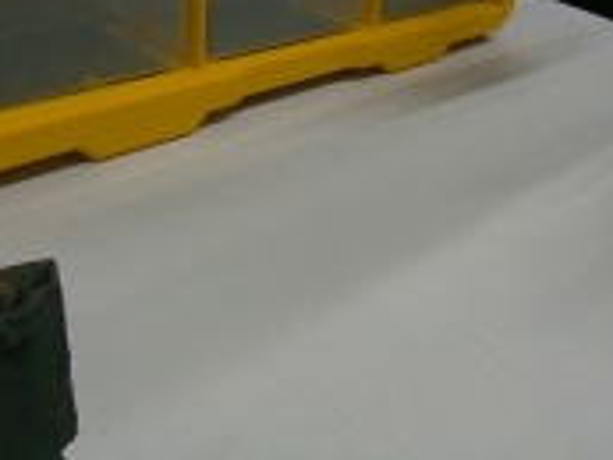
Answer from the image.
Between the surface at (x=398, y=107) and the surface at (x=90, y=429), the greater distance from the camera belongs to the surface at (x=398, y=107).
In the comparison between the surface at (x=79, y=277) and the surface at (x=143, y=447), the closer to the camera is the surface at (x=143, y=447).
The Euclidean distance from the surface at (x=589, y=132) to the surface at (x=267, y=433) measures 11.0 inches.
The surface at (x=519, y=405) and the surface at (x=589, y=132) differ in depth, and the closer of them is the surface at (x=519, y=405).
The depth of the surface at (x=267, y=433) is 8.4 inches.
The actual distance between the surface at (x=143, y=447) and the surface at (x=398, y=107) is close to 10.0 inches.
